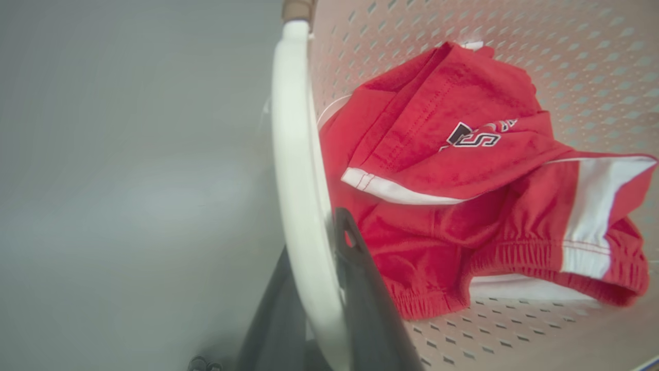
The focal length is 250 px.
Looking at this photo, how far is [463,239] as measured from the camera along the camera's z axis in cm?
18.1

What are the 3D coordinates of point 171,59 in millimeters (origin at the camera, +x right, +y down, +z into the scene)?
(-213, -184, 327)

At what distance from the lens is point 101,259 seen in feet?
1.012

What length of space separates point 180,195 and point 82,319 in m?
0.206

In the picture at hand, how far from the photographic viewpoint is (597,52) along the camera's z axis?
194 millimetres

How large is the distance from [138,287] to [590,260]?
445 mm

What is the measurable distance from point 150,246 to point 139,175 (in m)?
0.092

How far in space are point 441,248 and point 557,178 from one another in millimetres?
87

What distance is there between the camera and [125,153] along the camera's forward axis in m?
0.310

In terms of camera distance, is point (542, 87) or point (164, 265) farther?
point (164, 265)

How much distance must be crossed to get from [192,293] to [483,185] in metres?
0.355

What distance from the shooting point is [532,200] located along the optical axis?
0.160 m

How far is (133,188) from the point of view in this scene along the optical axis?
31.2cm

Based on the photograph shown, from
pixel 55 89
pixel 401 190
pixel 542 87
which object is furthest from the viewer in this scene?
pixel 55 89

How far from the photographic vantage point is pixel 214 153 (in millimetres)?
326

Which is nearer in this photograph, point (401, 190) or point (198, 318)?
point (401, 190)

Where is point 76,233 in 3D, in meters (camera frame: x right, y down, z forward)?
(-0.321, 0.046, 0.302)

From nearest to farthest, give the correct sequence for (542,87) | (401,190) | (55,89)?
(401,190) < (542,87) < (55,89)

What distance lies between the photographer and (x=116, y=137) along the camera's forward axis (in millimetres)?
309

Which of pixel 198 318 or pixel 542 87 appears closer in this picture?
pixel 542 87

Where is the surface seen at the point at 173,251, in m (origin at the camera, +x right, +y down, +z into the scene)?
(-0.205, 0.070, 0.323)

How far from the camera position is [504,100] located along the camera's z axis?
0.617 feet

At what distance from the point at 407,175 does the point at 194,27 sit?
0.359m
